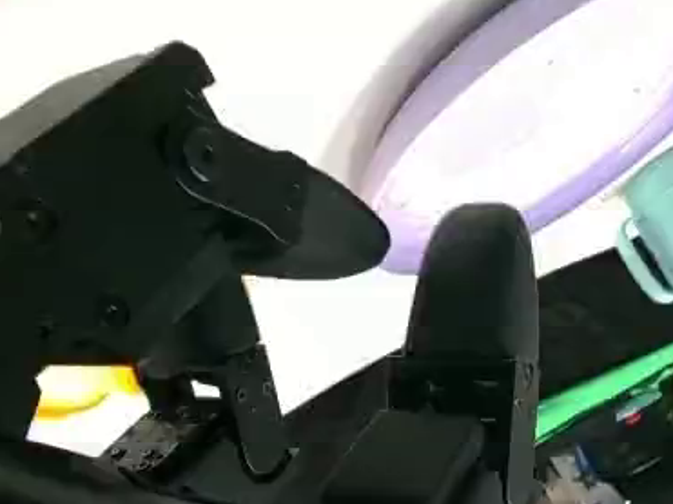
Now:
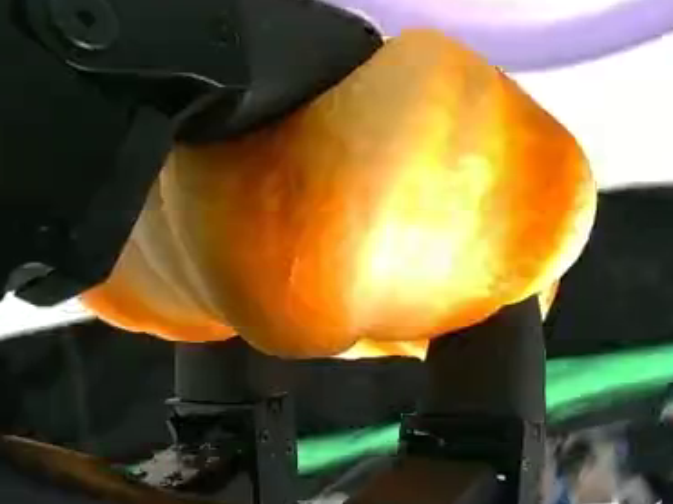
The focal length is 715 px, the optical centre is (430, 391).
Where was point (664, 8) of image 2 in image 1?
[569, 191]
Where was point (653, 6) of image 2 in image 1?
[562, 191]
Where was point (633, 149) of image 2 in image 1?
[555, 251]
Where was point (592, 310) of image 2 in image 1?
[540, 360]
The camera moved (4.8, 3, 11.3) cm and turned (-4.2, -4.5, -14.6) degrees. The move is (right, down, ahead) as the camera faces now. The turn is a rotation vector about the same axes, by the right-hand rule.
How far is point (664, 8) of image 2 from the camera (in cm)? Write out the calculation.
Match in image 1: (569, 191)
Lens distortion: small
With the camera's turn undone = (569, 191) rotated by (4.2, 4.5, 14.6) degrees = (687, 180)
Shift in y = 180 − 8 = 172 px
Pixels from centre = 180 − 391 = -211 px
Depth = (focal length × move down − pixels from centre × move ahead) ÷ shift = (715 × 3 − (-211) × 11.3) ÷ 172 = (2145 − (-2384.3)) ÷ 172 = 4529.3 ÷ 172 = 26.3 cm
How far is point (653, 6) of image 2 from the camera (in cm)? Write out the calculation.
Match in image 1: (562, 191)
Lens distortion: small
With the camera's turn undone = (562, 191) rotated by (4.2, 4.5, 14.6) degrees = (679, 178)
Shift in y = 178 − 6 = 172 px
Pixels from centre = 178 − 391 = -213 px
Depth = (focal length × move down − pixels from centre × move ahead) ÷ shift = (715 × 3 − (-213) × 11.3) ÷ 172 = (2145 − (-2406.9)) ÷ 172 = 4551.9 ÷ 172 = 26.5 cm
